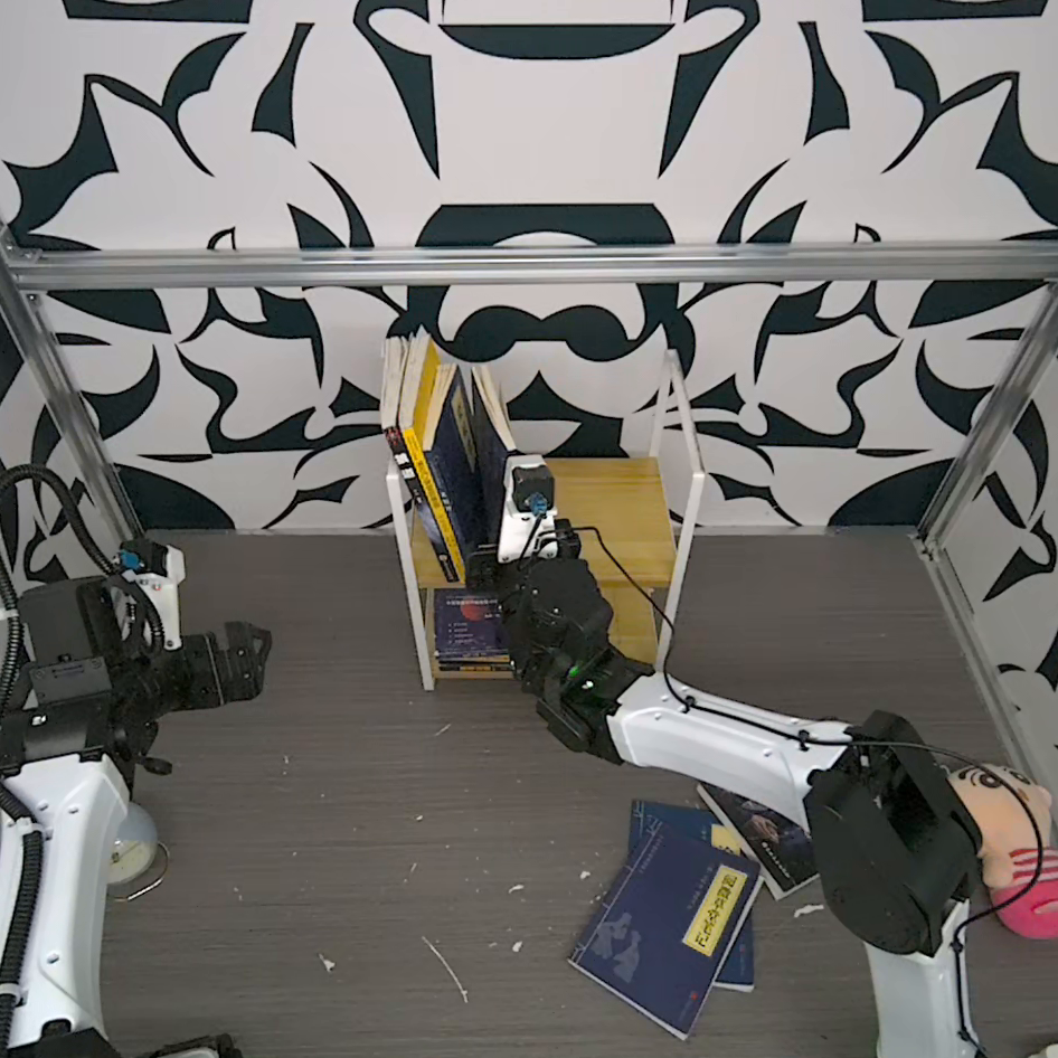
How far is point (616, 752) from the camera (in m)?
0.677
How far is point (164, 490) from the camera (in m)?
1.235
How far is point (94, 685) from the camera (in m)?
0.599
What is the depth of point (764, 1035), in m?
0.816
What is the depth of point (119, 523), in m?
1.238
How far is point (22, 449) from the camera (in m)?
1.037
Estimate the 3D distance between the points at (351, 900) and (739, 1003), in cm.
40.8
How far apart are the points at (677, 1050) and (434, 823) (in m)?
0.334
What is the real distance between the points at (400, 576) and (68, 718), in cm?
40.1
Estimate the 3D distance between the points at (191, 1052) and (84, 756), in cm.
26.8
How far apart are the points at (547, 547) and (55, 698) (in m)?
0.398
